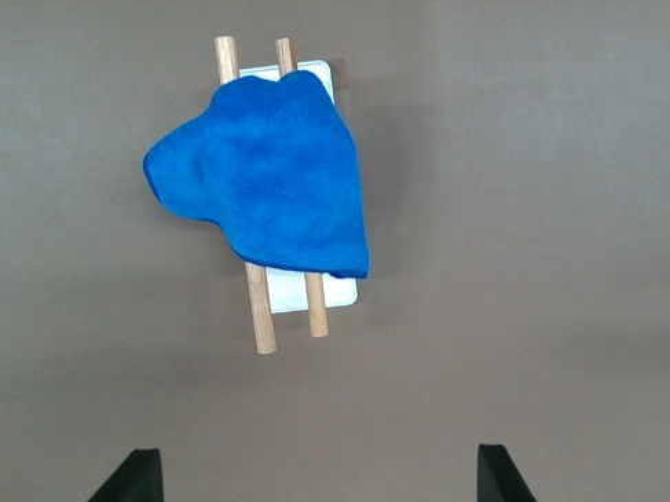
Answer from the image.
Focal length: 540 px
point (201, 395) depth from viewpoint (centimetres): 56.4
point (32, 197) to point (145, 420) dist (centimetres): 25.6
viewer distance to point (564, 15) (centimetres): 49.8
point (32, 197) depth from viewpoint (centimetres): 54.3
